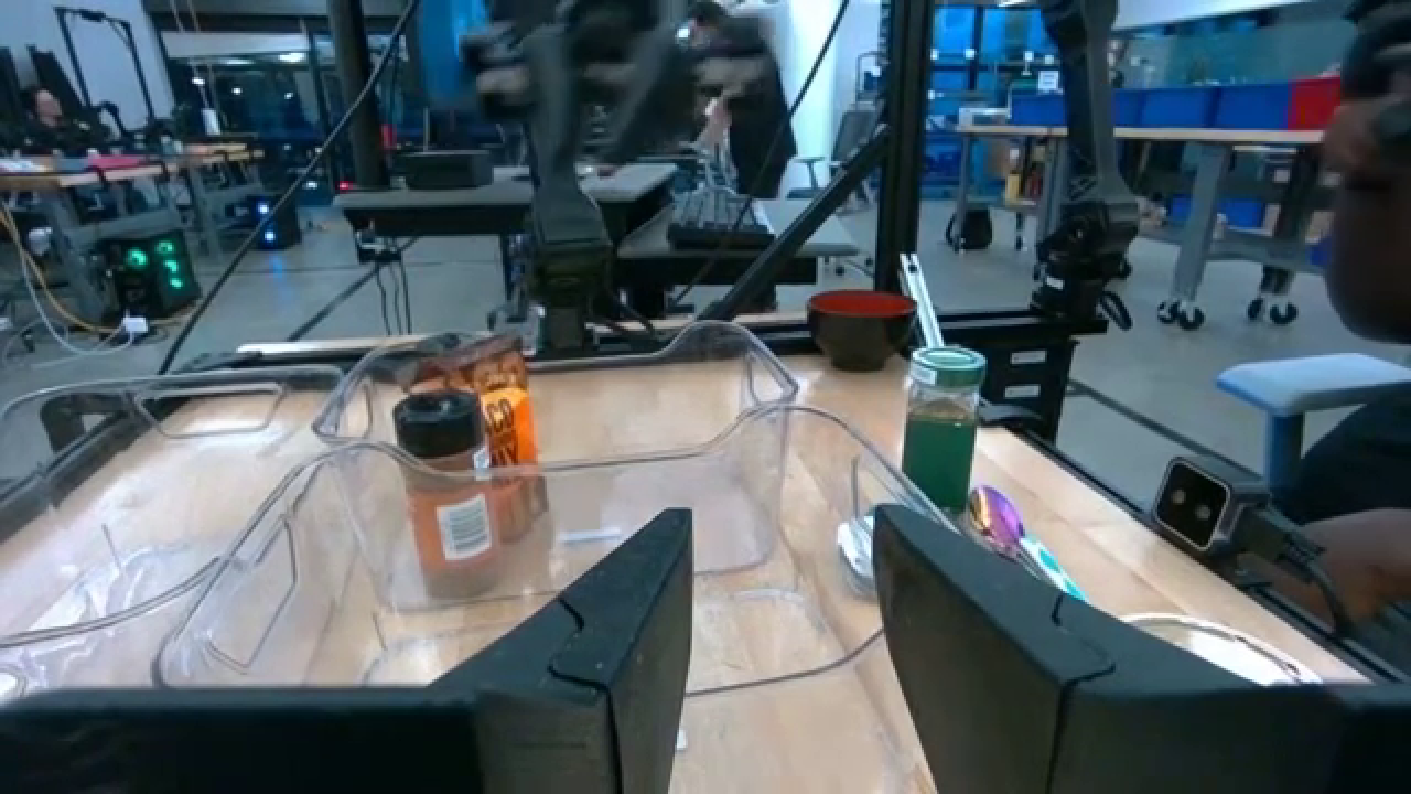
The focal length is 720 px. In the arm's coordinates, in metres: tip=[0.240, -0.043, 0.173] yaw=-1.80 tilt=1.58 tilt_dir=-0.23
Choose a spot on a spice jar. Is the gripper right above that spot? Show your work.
Spice jar: pixel (437, 420)
Spot straight below the gripper: below the picture
Error right in the picture ≈ -0.151 m
Error up in the picture ≈ 0.240 m
Picture right, in the arm's axes = (cos(yaw), sin(yaw)) = (cos(-1.80), sin(-1.80)) = (-0.227, -0.974)
Picture up, in the arm's axes = (-sin(yaw), cos(yaw)) = (0.974, -0.227)
Move = error right × picture right + error up × picture up = -0.151 × (-0.227, -0.974) + 0.240 × (0.974, -0.227) = (0.268, 0.093) m
New position = tip + move = (0.240, -0.043) + (0.268, 0.093) = (0.508, 0.050) m
Distance to move = √(0.268² + 0.093²) = 0.284 m
Lined up (within 0.02 m)? 0.284 ≥ 0.02, so no
